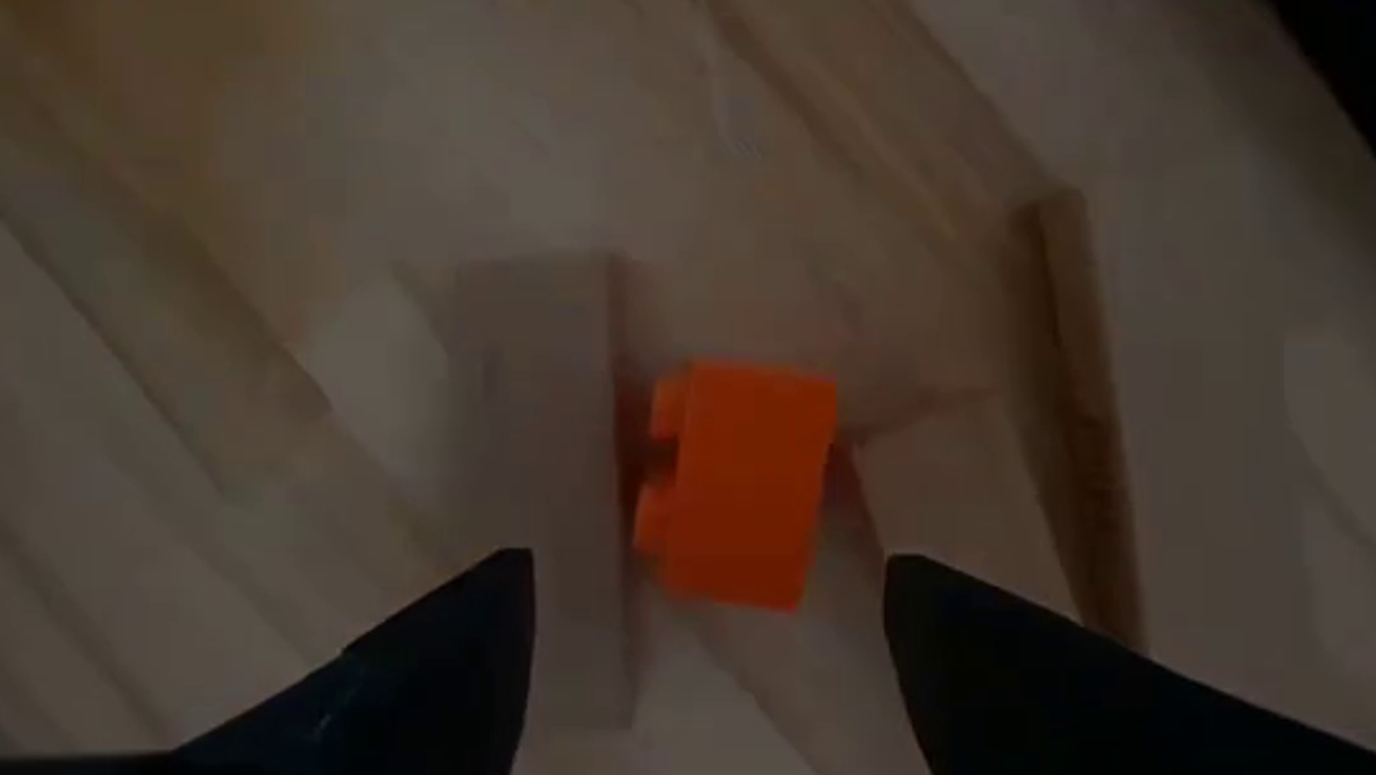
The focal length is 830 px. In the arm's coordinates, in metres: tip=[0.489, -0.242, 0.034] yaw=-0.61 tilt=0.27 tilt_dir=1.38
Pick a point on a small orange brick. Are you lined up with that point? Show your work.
Small orange brick: at (740, 480)
Where the gripper would land: (720, 569)
Offset right in the image ≈ 0.002 m
Offset up in the image ≈ 0.013 m
Image right, in the arm's axes = (cos(yaw), sin(yaw)) = (cos(-0.61), sin(-0.61)) = (0.820, -0.573)
Image up, in the arm's axes = (-sin(yaw), cos(yaw)) = (0.573, 0.820)
Move = offset right × image right + offset up × image up = 0.002 × (0.820, -0.573) + 0.013 × (0.573, 0.820) = (0.009, 0.010) m
New position = tip + move = (0.489, -0.242) + (0.009, 0.010) = (0.498, -0.232) m
Length of the move = √(0.009² + 0.010²) = 0.013 m
Lined up (within 0.02 m)? 0.013 < 0.02, so yes
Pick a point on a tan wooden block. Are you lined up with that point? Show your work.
Tan wooden block: at (556, 485)
Where the gripper would land: (720, 569)
Offset right in the image ≈ -0.027 m
Offset up in the image ≈ 0.008 m
Image right, in the arm's axes = (cos(yaw), sin(yaw)) = (cos(-0.61), sin(-0.61)) = (0.820, -0.573)
Image up, in the arm's axes = (-sin(yaw), cos(yaw)) = (0.573, 0.820)
Move = offset right × image right + offset up × image up = -0.027 × (0.820, -0.573) + 0.008 × (0.573, 0.820) = (-0.018, 0.022) m
New position = tip + move = (0.489, -0.242) + (-0.018, 0.022) = (0.471, -0.220) m
Length of the move = √((-0.018)² + 0.022²) = 0.028 m
Lined up (within 0.02 m)? 0.028 ≥ 0.02, so no
